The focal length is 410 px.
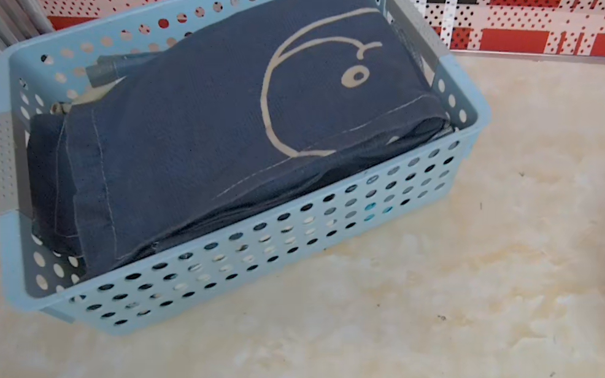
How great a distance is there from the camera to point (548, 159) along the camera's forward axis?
0.328m

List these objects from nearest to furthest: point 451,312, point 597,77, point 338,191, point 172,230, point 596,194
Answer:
point 172,230
point 338,191
point 451,312
point 596,194
point 597,77

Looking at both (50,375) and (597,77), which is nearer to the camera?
(50,375)

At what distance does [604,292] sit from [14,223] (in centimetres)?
37.4

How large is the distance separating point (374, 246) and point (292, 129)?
0.105m

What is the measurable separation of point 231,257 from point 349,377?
105 mm

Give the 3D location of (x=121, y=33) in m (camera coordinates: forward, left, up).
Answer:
(0.352, 0.137, 0.110)

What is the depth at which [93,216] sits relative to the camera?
0.266 m

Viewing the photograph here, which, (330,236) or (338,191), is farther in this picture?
(330,236)

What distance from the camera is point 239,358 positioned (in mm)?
273

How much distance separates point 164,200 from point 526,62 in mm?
347

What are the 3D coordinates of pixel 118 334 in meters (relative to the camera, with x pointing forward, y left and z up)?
(0.284, 0.123, -0.093)

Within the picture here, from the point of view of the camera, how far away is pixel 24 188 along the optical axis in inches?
10.59

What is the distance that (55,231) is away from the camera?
26.8cm

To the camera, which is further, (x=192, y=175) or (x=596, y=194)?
(x=596, y=194)

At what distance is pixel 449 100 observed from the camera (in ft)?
0.929

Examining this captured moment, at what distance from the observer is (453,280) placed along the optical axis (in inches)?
11.13

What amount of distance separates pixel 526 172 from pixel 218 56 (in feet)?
0.831

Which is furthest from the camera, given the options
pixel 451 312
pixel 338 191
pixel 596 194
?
pixel 596 194

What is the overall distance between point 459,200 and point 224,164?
7.12 inches

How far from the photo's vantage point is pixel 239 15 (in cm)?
33.9

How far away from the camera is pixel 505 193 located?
0.316 m

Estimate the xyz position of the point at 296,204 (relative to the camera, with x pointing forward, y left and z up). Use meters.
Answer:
(0.237, 0.002, -0.009)
